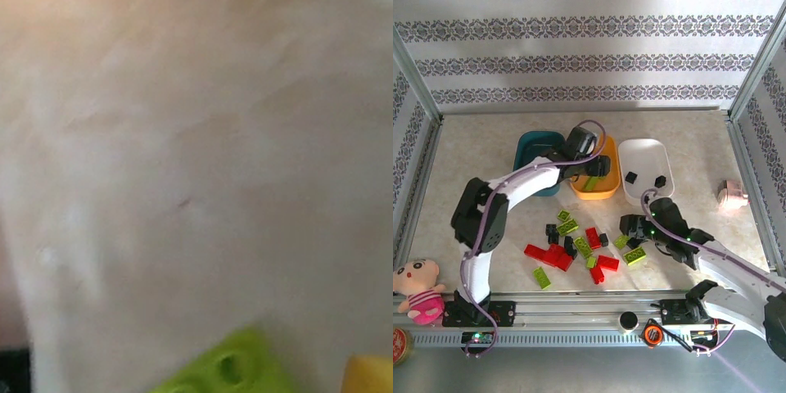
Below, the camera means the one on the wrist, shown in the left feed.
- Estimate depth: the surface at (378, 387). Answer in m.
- Approximately 0.085 m
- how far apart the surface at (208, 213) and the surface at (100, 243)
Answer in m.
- Approximately 0.036 m
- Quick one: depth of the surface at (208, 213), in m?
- Approximately 0.176 m
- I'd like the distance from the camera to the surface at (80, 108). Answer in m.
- Approximately 0.197 m
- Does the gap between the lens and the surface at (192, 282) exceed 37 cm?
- No
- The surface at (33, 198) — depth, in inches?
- Approximately 7.8 in
